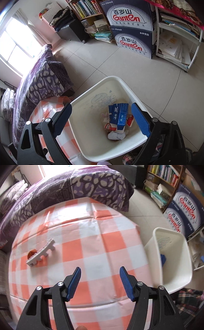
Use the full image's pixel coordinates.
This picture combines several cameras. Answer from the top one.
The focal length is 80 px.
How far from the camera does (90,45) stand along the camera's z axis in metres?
0.94

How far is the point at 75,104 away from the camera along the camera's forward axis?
264mm

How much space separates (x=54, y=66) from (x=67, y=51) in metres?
0.90

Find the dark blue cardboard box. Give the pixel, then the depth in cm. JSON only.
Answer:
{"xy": [119, 116], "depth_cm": 32.3}

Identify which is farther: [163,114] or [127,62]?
[127,62]

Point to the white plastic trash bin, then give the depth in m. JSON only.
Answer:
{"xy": [89, 142], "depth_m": 0.216}

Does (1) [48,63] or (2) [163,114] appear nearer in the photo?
(2) [163,114]

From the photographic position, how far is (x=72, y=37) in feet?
3.46

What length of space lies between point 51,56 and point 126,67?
0.66 metres

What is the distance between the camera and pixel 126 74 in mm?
531

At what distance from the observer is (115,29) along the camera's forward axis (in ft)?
1.69

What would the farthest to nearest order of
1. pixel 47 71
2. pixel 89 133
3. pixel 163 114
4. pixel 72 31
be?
1. pixel 72 31
2. pixel 47 71
3. pixel 163 114
4. pixel 89 133

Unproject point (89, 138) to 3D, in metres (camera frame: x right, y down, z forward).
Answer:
(-0.046, 0.206, 0.235)

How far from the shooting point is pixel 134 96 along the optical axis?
0.620 ft

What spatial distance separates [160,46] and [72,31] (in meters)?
0.97

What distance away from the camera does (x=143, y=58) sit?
0.53m

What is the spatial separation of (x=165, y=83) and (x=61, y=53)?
1568mm

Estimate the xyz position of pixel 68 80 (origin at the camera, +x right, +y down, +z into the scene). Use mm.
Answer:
(-224, -18, 482)

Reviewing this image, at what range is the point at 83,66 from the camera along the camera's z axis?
2.528ft
